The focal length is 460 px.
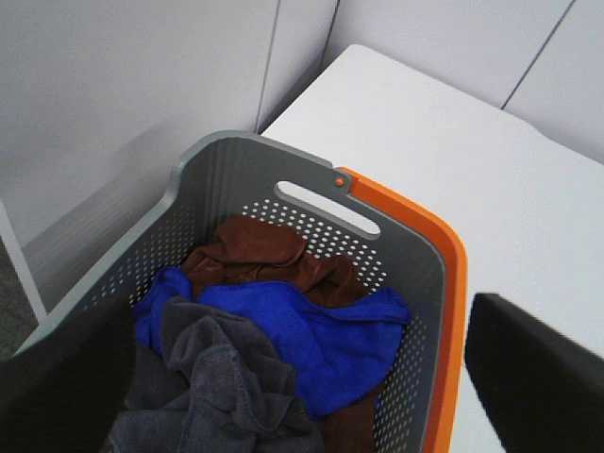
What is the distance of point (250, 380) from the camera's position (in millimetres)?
385

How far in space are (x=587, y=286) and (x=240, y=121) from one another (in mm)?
569

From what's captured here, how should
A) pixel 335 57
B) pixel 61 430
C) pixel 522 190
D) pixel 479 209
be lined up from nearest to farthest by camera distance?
pixel 61 430, pixel 479 209, pixel 522 190, pixel 335 57

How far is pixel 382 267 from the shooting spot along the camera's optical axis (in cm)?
48.7

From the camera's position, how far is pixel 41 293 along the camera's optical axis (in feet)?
1.623

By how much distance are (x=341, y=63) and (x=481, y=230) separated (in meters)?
0.446

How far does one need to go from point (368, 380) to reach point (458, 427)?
14.7 cm

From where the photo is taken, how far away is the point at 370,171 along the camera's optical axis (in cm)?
74.9

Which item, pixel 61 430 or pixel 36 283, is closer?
pixel 61 430

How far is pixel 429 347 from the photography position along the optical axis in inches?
14.96

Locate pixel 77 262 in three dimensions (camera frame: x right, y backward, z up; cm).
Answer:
(-24.7, -52.1, -6.3)

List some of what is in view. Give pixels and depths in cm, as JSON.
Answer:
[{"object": "brown cloth", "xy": [264, 250], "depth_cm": 49.2}, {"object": "blue cloth", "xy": [321, 344], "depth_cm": 46.9}, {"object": "towel", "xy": [222, 391], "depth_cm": 34.8}, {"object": "grey perforated basket", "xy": [227, 180], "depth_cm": 47.8}]

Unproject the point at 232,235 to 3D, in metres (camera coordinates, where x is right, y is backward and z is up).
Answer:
(-0.072, -0.497, -0.032)

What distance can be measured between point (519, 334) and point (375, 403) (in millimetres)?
372

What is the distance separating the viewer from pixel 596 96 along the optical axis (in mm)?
898

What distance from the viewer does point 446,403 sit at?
0.312 meters

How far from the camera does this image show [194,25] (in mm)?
477

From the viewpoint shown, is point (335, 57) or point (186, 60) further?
point (335, 57)
